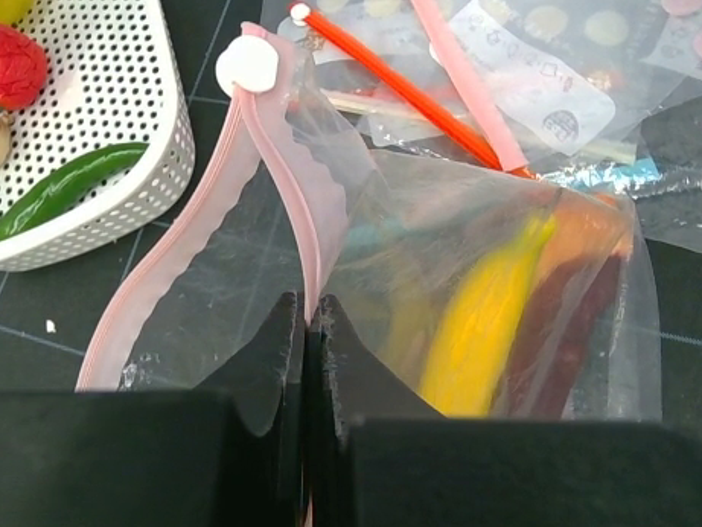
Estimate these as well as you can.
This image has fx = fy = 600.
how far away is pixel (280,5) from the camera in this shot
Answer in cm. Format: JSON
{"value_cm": 47.4}

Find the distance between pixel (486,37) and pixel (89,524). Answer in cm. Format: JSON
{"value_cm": 44.7}

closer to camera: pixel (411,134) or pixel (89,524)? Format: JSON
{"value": "pixel (89,524)"}

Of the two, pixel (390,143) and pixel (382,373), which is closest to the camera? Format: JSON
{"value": "pixel (382,373)"}

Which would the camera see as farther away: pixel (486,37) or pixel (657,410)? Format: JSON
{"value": "pixel (486,37)"}

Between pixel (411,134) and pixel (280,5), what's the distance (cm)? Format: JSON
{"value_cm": 16.6}

